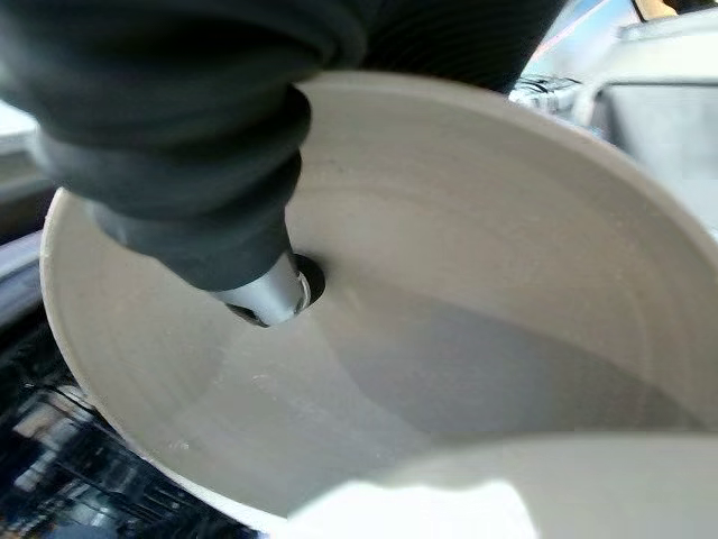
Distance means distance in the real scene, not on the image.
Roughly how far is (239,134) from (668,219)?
10.1 centimetres

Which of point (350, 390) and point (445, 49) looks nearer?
point (445, 49)

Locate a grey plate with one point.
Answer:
(471, 292)

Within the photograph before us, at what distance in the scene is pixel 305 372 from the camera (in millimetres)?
179

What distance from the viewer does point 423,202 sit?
126mm

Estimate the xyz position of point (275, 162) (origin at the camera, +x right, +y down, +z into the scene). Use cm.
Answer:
(-1.4, -2.5, 7.2)

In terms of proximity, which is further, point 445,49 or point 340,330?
point 340,330

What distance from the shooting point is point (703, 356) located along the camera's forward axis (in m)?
0.100

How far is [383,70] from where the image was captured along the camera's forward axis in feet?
0.228

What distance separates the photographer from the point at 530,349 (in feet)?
0.491

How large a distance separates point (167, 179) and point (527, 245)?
0.114 meters

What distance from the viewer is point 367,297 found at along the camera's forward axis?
0.166 metres

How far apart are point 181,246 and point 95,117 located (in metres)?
0.028

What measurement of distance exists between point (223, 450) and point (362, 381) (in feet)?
0.256

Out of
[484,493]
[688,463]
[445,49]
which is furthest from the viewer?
[484,493]

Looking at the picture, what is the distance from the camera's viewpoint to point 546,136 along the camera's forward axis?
0.069m

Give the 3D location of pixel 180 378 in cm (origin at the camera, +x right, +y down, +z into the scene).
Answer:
(-7.5, 4.3, 16.5)

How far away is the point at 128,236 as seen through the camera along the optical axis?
71 millimetres
